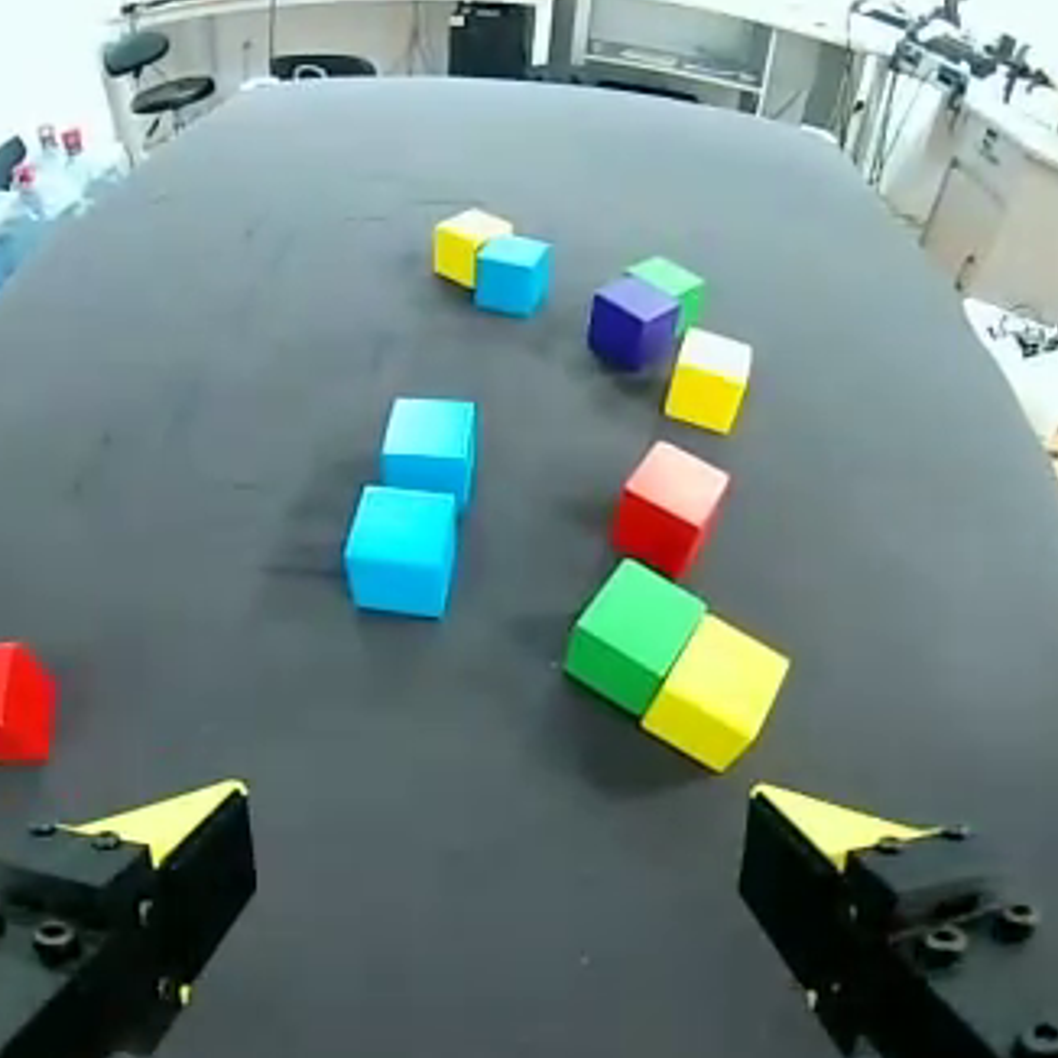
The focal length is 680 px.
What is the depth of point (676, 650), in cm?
19.1
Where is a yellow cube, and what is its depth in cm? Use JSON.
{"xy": [718, 692], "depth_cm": 18.3}
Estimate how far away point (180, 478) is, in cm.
26.1
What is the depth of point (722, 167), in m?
0.506
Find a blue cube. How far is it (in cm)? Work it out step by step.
Pixel: (404, 533)
Endpoints: (392, 610), (407, 491)
Apparent size = sqrt((407 - 392)**2 + (610 - 491)**2) = 120 px
True size ~ 3.9 cm
Distance from the camera = focal length * true size / apparent size = 680 * 3.9 / 120 = 22.1 cm
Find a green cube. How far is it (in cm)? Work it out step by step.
Pixel: (634, 631)
Endpoints: (598, 690), (664, 578)
Apparent size = sqrt((664 - 598)**2 + (690 - 578)**2) = 130 px
True size ~ 4.0 cm
Distance from the camera = focal length * true size / apparent size = 680 * 4.0 / 130 = 20.9 cm
